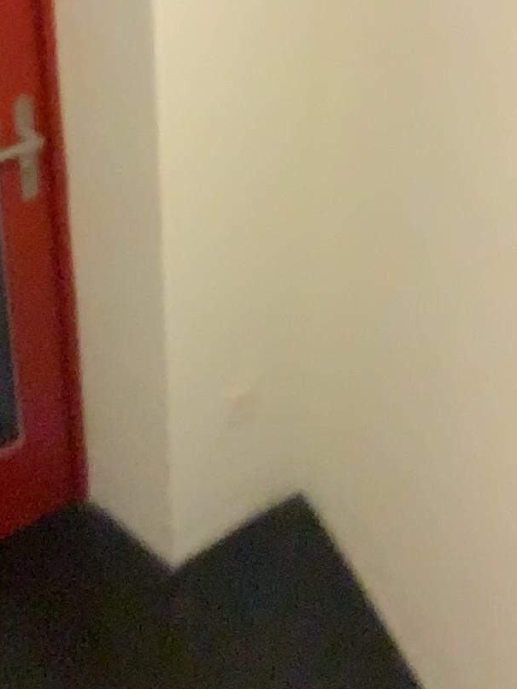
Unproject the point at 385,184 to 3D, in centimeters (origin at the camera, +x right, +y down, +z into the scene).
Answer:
(23, -29, 252)

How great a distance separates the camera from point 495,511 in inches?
92.7

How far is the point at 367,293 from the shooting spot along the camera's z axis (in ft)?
9.05

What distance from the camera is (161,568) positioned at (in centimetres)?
315

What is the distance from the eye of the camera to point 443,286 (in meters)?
2.35

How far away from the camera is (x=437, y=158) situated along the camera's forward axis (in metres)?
2.26

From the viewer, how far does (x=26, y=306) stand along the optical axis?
2.99 meters

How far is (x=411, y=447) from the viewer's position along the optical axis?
2647 mm

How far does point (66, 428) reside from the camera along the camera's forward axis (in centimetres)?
320

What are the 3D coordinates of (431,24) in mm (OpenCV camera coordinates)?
(279, -514, 2183)

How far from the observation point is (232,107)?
265 centimetres
